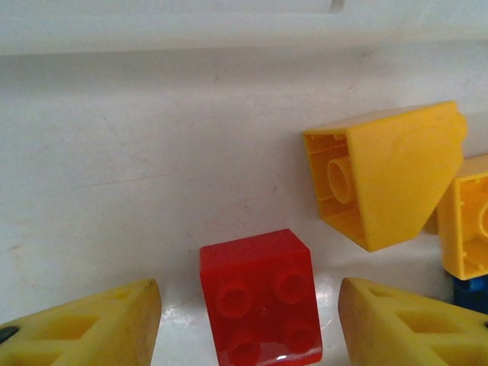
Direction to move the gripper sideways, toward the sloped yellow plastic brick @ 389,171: right.
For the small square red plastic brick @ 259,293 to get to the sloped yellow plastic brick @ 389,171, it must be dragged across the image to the right.
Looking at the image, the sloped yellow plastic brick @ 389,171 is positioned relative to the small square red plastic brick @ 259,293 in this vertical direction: up.
